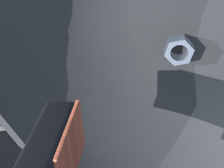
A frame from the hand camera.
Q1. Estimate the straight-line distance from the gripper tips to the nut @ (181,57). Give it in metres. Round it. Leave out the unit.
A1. 0.04

